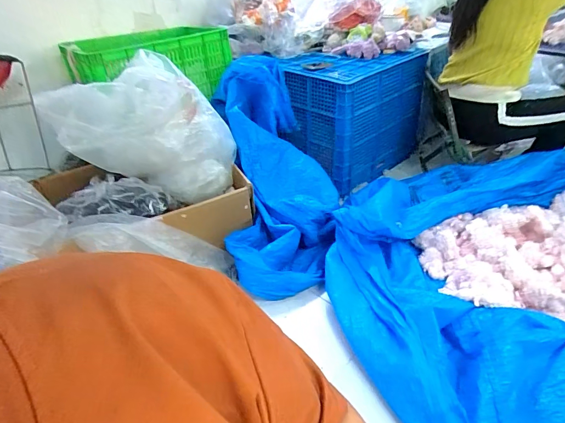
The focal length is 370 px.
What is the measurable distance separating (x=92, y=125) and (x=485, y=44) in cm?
145.9

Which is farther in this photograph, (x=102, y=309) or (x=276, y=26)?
(x=276, y=26)

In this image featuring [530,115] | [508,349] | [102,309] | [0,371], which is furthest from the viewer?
[530,115]

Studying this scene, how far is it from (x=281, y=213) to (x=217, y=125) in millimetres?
413

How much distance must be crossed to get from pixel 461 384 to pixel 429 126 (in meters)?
1.23

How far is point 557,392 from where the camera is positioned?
2.753 feet

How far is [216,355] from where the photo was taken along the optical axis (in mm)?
212

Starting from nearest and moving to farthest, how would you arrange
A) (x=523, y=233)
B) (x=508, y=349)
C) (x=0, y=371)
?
(x=0, y=371), (x=508, y=349), (x=523, y=233)

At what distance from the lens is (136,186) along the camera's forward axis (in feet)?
4.29

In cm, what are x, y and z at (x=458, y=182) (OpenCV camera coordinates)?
(75.1, -12.5, 158.9)

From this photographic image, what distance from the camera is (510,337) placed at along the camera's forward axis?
2.965 ft

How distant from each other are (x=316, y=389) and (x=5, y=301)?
25.1 centimetres

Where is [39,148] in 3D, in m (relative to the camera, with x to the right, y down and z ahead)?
(-1.042, -0.270, 1.598)

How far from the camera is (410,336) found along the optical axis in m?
0.96

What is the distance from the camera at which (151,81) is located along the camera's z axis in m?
1.22

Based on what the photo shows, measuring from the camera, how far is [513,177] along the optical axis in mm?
1458

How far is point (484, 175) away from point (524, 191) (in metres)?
0.16

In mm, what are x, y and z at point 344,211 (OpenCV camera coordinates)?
(206, -1, 1241)

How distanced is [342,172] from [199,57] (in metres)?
0.82

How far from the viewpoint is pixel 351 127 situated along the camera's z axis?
61.73 inches

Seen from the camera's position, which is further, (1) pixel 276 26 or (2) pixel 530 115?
(1) pixel 276 26

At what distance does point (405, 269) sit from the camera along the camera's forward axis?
1317 mm

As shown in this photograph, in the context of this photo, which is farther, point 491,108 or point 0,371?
point 491,108
